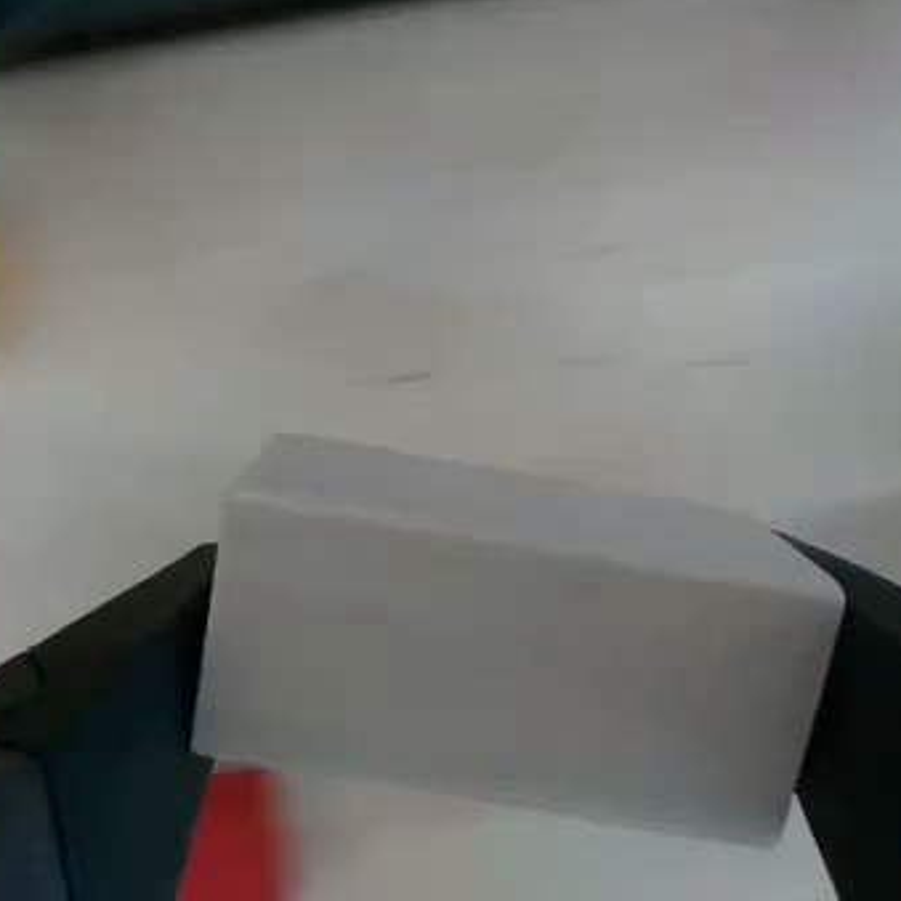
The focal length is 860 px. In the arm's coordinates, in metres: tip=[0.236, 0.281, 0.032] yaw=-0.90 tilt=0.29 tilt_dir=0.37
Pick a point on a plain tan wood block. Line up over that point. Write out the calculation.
Plain tan wood block: at (506, 639)
Where the gripper would land: (475, 582)
Gap right in the image ≈ -0.002 m
Gap up in the image ≈ 0.002 m
Image right, in the arm's axes = (cos(yaw), sin(yaw)) = (cos(-0.90), sin(-0.90)) = (0.622, -0.783)
Image up, in the arm's axes = (-sin(yaw), cos(yaw)) = (0.783, 0.622)
Move = gap right × image right + gap up × image up = -0.002 × (0.622, -0.783) + 0.002 × (0.783, 0.622) = (0.000, 0.003) m
Target = tip + move = (0.236, 0.281) + (0.000, 0.003) = (0.236, 0.284) m
Distance to move = √(0.000² + 0.003²) = 0.003 m
Lined up to begin with (within 0.02 m)? 0.003 < 0.02, so yes
